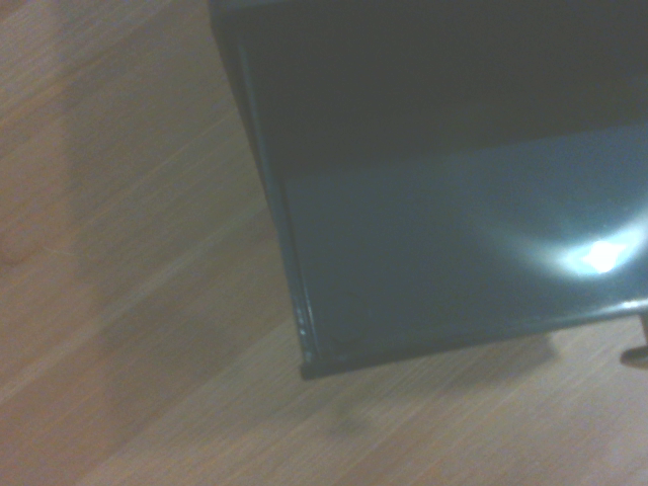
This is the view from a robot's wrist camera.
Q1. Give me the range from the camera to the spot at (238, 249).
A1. 10.9 inches

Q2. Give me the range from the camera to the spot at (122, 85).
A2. 11.5 inches

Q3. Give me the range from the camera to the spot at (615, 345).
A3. 10.6 inches

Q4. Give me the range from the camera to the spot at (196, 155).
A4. 11.2 inches

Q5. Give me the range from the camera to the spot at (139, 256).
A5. 10.9 inches

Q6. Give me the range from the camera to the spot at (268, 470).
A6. 10.1 inches

